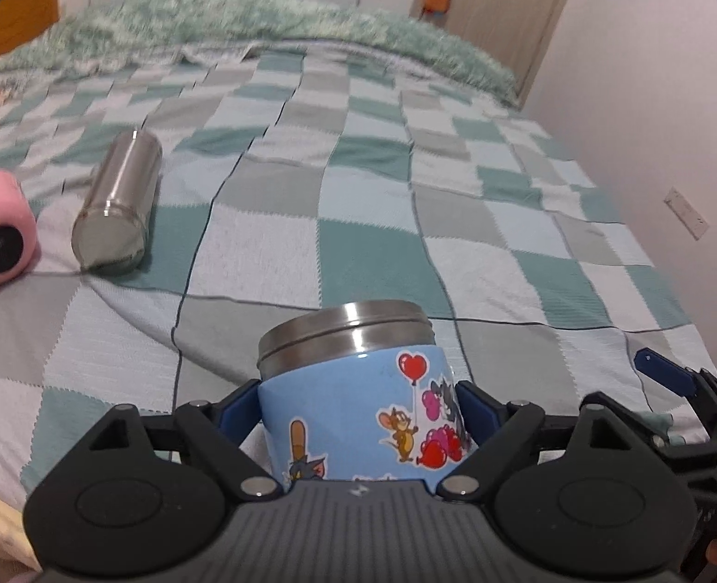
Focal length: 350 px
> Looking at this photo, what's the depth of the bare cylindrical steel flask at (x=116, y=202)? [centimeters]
20.3
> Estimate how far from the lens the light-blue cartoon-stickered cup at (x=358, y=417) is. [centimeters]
10.8
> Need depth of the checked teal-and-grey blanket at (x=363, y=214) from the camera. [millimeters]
332
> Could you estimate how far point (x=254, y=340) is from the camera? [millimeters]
212
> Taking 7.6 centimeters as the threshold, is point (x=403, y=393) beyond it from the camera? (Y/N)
Y
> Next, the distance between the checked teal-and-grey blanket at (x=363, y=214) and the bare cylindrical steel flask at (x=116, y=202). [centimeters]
22.4
